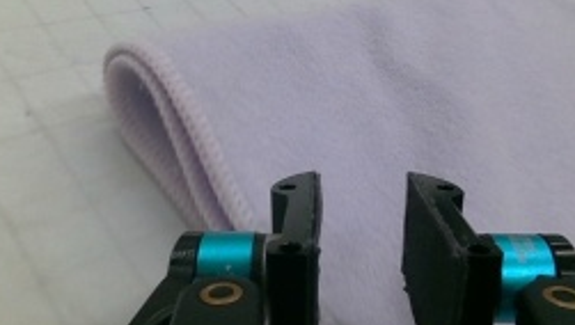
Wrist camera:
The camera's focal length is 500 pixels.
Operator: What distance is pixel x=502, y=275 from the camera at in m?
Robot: 0.075 m
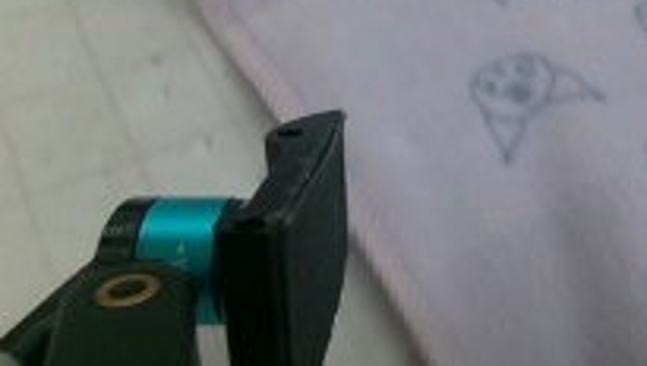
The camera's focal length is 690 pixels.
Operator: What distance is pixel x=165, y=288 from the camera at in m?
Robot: 0.072 m
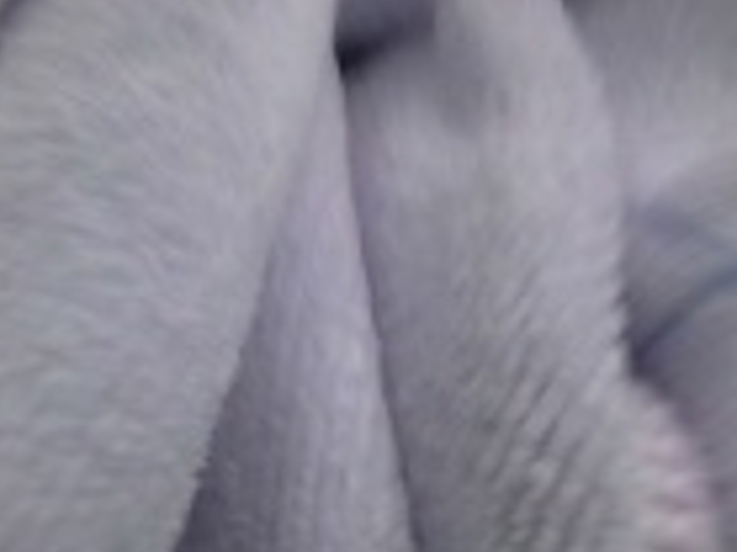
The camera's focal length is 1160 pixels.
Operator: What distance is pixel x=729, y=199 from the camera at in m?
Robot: 0.087 m
